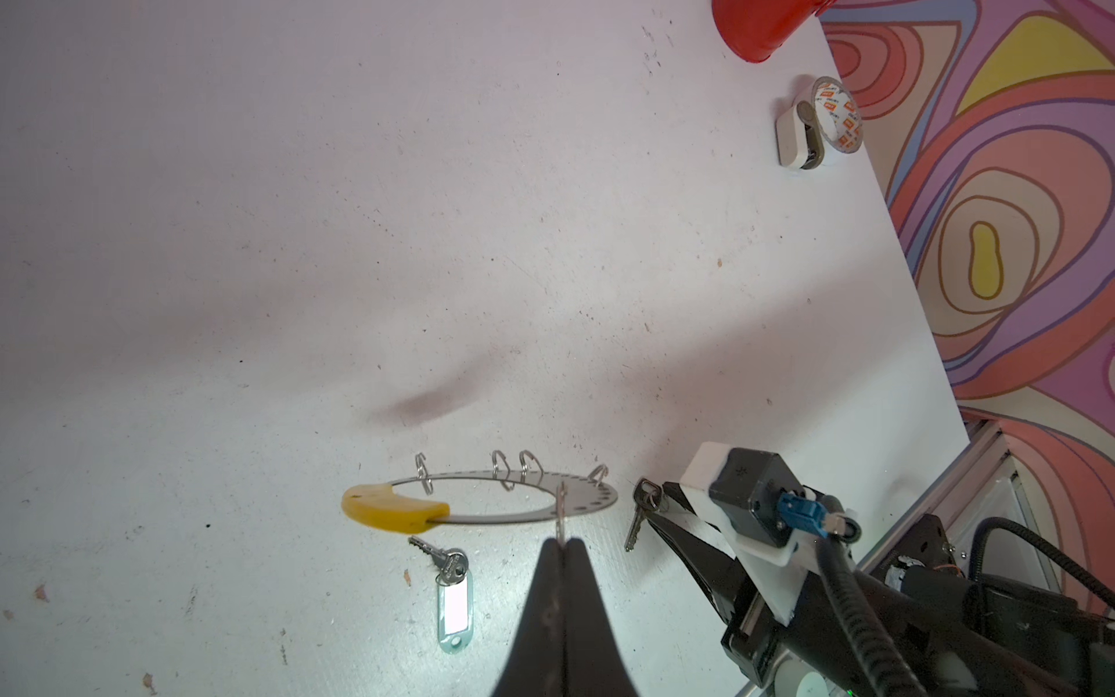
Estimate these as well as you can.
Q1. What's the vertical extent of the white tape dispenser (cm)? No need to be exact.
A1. 3

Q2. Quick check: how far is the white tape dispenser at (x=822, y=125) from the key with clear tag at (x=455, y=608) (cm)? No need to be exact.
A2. 60

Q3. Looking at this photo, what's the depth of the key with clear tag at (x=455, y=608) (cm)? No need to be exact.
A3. 25

